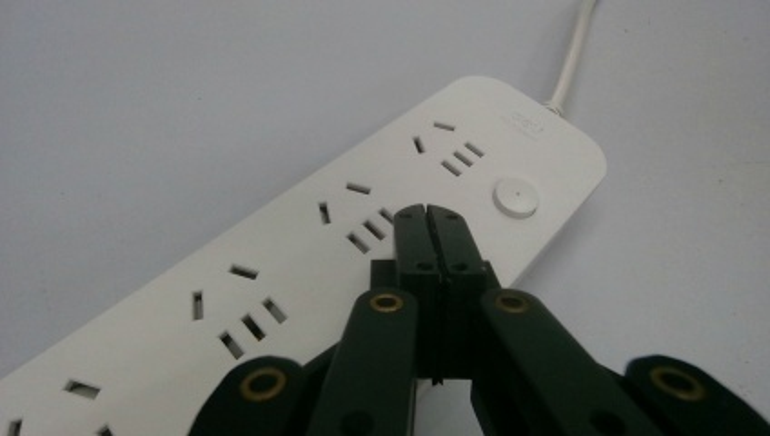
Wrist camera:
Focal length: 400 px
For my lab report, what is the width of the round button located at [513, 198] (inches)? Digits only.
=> 0.6
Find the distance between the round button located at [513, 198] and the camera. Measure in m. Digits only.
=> 0.125
